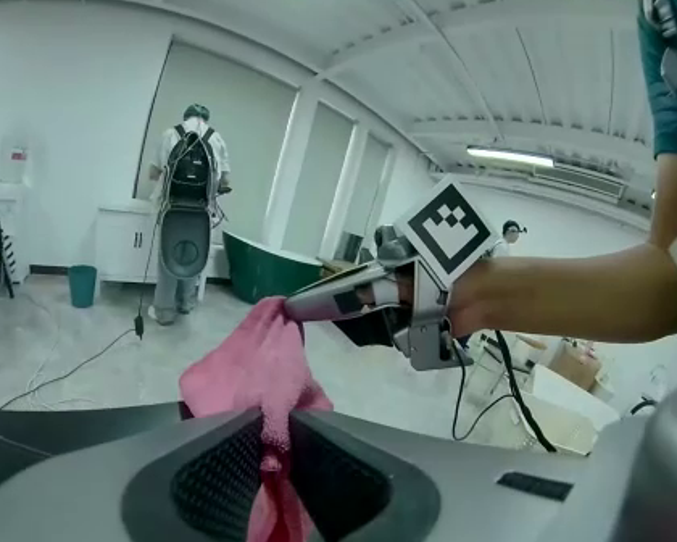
i need the depth for the spot at pixel (161, 102)
Report lengths in m. Format: JSON
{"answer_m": 1.82}
Does the spot at pixel (200, 202) sit beyond the 0.7 meters mark from the camera? Format: JSON
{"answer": true}
The spot at pixel (456, 112) from the spot at pixel (161, 102), distance? Report lengths in m. Format: JSON
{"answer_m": 3.68}
Tell me the distance from the viewpoint to the spot at pixel (202, 281). Report lengths in m. Format: JSON
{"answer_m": 2.12}
Between the spot at pixel (360, 294) and the spot at pixel (479, 123), what's closest to the camera? Format: JSON
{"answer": "spot at pixel (360, 294)"}
how far is the spot at pixel (202, 281) from the spot at pixel (360, 294) in real life
Report lengths in m. Format: JSON
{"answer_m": 2.32}
